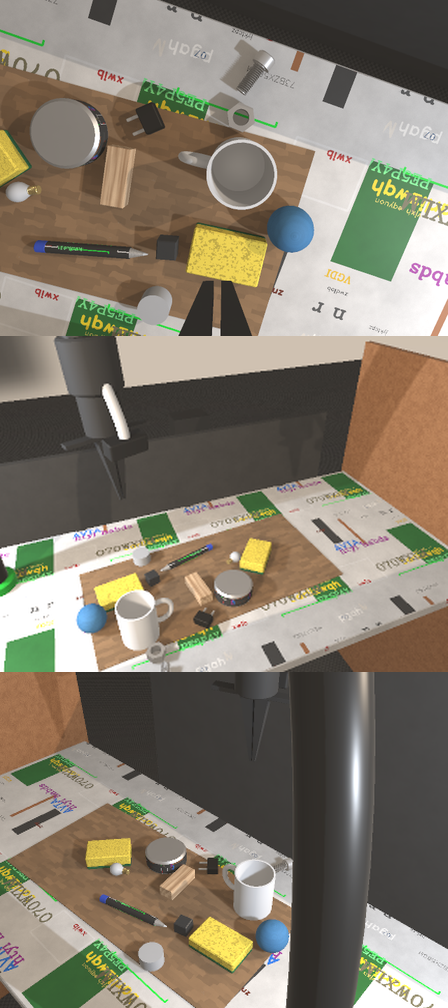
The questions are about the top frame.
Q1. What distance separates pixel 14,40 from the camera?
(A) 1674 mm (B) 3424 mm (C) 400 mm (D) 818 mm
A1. C

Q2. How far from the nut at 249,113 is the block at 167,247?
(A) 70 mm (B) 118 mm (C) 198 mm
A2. C

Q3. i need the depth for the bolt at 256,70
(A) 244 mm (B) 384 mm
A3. B

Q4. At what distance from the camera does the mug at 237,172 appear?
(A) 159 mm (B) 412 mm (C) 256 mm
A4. B

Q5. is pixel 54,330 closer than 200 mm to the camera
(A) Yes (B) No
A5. B

